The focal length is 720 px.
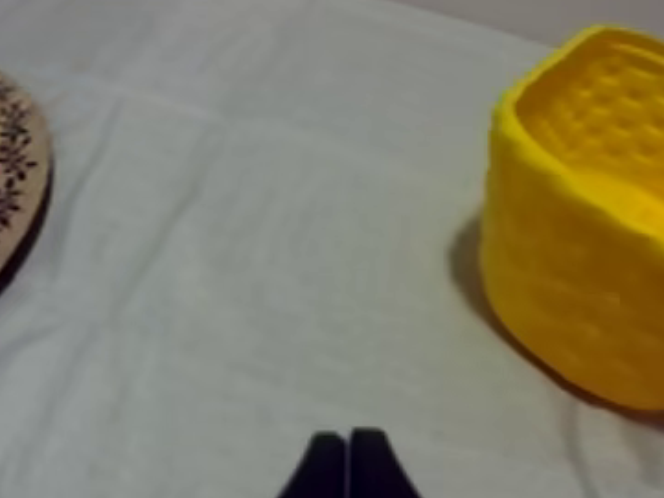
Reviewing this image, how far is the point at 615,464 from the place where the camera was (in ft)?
0.970

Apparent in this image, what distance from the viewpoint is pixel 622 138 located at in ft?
1.420

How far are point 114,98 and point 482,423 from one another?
0.294 m

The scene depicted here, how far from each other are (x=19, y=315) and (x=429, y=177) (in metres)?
0.244

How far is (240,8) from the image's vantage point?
1.774 feet

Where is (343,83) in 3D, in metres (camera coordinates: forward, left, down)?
(0.480, -0.007, -0.113)

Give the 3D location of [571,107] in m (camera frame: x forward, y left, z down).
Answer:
(0.408, -0.143, -0.087)

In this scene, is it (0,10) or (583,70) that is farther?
(0,10)

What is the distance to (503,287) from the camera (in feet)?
1.067

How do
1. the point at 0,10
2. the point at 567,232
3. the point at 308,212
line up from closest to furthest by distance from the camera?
the point at 567,232
the point at 308,212
the point at 0,10

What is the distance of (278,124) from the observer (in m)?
0.434

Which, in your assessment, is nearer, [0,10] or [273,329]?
[273,329]

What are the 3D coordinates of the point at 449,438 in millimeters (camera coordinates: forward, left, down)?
(294, -50, 80)

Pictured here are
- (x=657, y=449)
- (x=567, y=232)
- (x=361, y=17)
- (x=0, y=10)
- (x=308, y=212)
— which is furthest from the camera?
(x=361, y=17)

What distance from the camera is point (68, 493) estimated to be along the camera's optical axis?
0.803 ft

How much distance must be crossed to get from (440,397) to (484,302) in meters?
0.067

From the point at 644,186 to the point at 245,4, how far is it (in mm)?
332

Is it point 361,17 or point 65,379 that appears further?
point 361,17

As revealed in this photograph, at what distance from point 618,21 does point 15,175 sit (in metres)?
0.493

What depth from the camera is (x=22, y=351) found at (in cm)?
28.6

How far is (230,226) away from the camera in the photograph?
0.364 m

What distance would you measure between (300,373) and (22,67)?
0.298 meters

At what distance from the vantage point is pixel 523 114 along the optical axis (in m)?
0.330
